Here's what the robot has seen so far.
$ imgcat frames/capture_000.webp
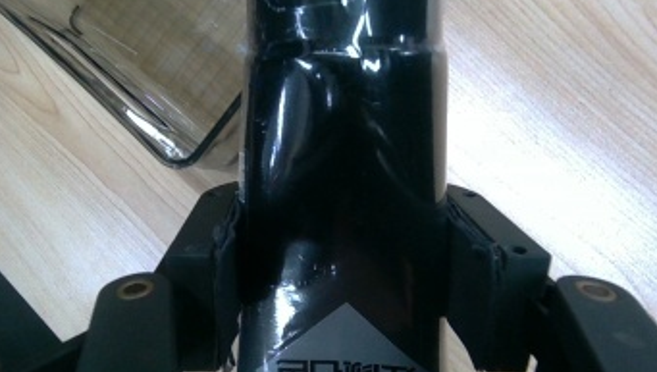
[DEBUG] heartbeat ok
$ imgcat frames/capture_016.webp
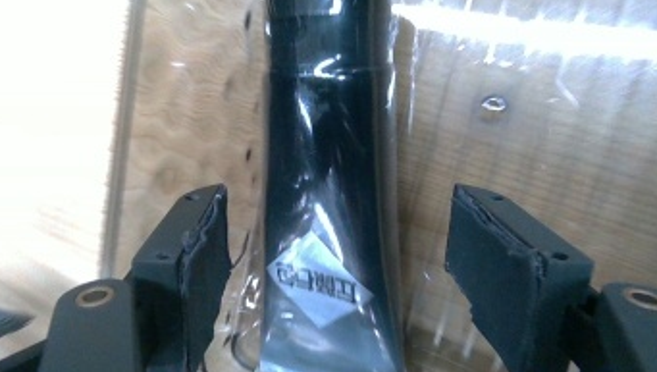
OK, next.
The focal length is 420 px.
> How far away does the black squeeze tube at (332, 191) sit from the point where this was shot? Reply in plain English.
Maybe 128mm.
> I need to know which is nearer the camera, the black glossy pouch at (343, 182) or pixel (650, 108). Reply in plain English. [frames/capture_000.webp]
The black glossy pouch at (343, 182) is closer to the camera.
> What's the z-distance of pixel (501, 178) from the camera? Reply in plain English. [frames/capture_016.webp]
Approximately 139mm.
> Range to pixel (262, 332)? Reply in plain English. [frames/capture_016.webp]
It's 154mm away.
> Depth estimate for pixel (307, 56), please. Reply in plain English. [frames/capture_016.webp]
Roughly 117mm.
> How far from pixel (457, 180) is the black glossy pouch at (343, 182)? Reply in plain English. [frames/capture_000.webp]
It's about 150mm.
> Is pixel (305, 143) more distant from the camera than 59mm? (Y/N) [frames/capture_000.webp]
Y
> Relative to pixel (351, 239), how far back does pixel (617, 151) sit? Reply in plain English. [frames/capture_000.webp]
Estimated 127mm.
